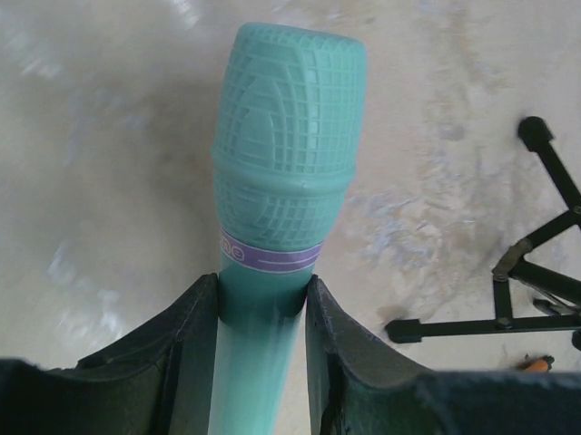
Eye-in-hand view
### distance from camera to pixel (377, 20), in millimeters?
194

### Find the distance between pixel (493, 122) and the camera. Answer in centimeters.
25.0

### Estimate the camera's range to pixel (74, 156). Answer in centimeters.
15.2

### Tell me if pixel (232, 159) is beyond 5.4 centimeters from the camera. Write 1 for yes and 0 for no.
1

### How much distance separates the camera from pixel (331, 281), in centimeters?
22.7

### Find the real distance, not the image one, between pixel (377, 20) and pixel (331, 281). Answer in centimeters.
14.0

